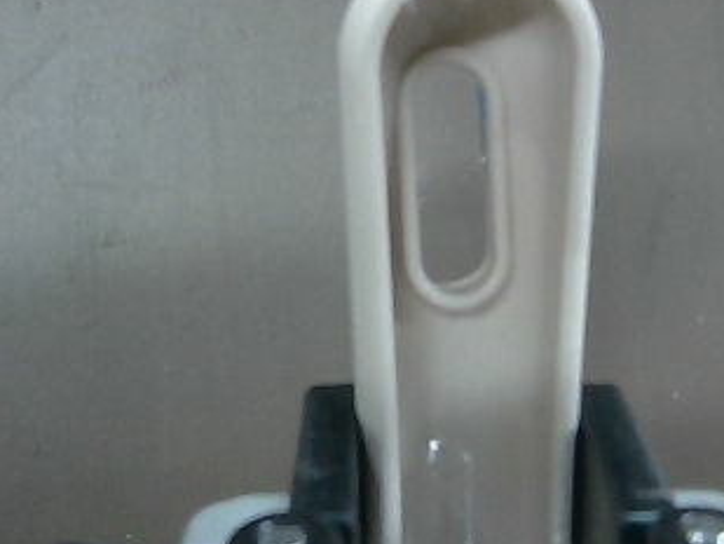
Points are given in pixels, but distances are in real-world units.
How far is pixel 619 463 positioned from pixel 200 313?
4.80 inches

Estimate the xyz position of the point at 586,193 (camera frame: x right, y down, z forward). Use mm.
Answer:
(29, -10, 140)

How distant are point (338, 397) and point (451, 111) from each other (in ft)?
0.325

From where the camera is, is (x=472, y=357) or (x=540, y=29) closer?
(x=540, y=29)

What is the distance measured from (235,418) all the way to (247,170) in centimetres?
5.3

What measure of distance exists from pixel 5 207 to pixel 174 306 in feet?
0.135

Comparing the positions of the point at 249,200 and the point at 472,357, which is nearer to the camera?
the point at 472,357

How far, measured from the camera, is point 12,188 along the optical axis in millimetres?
233

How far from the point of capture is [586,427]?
14.5cm

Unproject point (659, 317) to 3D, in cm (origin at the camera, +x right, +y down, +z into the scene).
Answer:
(6.5, 1.0, 23.8)

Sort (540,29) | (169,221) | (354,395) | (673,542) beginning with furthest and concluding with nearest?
1. (169,221)
2. (354,395)
3. (540,29)
4. (673,542)

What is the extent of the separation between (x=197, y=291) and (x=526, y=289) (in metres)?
0.103

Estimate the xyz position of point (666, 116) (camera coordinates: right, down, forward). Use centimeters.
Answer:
(6.7, -3.4, 23.7)

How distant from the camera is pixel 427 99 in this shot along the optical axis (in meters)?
0.235

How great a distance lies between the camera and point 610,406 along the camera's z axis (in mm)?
147

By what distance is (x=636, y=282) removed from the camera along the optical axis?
0.238 m

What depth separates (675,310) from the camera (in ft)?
0.782

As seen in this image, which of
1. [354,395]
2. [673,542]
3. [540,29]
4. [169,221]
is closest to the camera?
[673,542]

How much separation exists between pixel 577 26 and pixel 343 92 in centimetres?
3.0

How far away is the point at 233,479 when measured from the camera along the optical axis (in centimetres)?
23.6

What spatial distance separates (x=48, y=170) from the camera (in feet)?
0.764

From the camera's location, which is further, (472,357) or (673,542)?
(472,357)

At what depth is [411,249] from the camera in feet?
0.489
